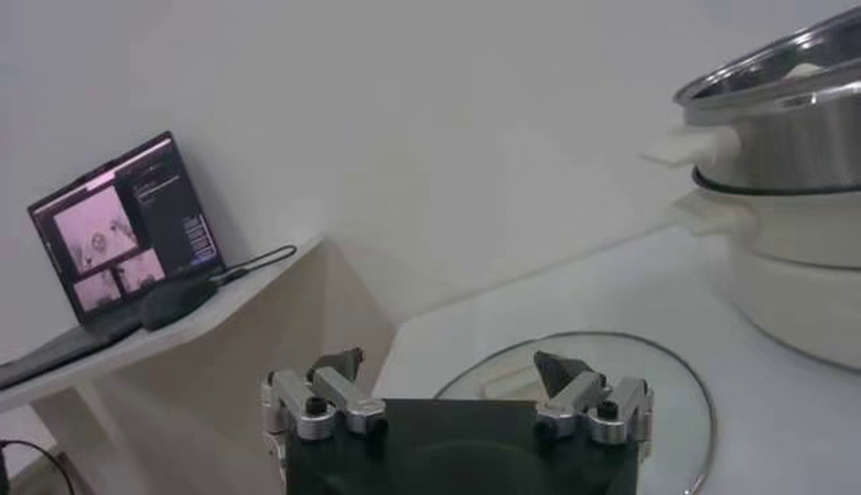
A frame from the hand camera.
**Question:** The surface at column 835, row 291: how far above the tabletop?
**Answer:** approximately 8.0 centimetres

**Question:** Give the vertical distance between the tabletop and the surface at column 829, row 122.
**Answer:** approximately 19.6 centimetres

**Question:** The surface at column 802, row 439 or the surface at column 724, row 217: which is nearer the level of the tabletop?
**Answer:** the surface at column 802, row 439

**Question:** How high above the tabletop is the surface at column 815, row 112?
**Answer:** approximately 20.3 centimetres

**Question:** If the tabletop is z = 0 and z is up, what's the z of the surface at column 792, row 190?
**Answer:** approximately 15.6 centimetres

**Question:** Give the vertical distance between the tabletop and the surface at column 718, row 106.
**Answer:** approximately 21.8 centimetres

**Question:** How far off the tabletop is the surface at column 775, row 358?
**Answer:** approximately 0.0 centimetres

